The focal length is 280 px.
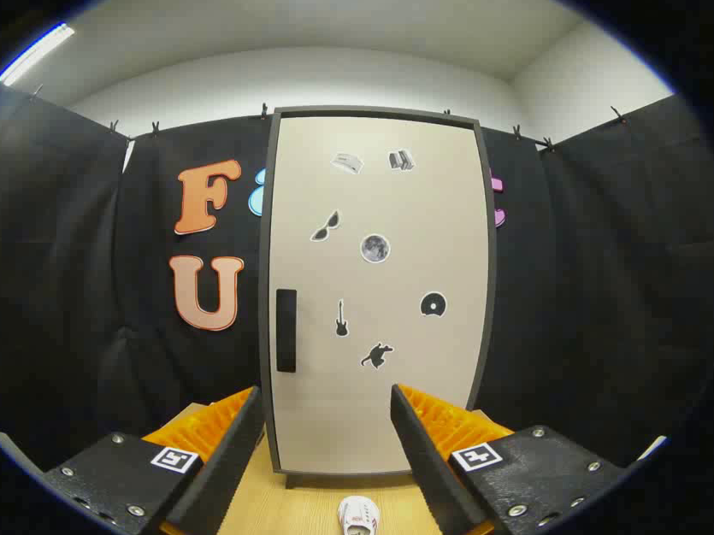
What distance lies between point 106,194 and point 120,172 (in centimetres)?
15.2

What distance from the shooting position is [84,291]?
0.645m

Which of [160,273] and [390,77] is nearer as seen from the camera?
[160,273]

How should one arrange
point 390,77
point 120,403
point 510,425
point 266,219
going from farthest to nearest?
point 390,77 → point 510,425 → point 120,403 → point 266,219

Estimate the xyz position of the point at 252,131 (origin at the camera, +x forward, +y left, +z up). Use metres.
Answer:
(0.925, 0.392, 0.622)

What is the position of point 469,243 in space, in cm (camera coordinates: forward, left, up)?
(41.4, -17.7, 4.4)

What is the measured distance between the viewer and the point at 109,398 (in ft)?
2.049

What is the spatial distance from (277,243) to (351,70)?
132.9cm

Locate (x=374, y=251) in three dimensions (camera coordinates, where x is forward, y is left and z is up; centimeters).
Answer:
(40.3, -2.6, 2.6)

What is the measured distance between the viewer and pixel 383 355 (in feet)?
1.319

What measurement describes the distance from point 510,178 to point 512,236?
28.4cm

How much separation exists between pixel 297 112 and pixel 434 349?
494mm

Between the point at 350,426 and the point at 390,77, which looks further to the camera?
the point at 390,77

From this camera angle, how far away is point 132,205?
844 millimetres

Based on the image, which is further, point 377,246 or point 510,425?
point 510,425

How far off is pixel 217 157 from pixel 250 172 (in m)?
0.174

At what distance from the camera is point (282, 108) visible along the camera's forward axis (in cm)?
39.6

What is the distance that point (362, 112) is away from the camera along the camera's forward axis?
0.402 meters

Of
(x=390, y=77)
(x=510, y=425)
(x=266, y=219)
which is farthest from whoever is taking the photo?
(x=390, y=77)

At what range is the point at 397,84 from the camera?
1114 mm

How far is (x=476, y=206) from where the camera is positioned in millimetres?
416

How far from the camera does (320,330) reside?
396 mm

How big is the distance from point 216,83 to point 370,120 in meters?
1.229
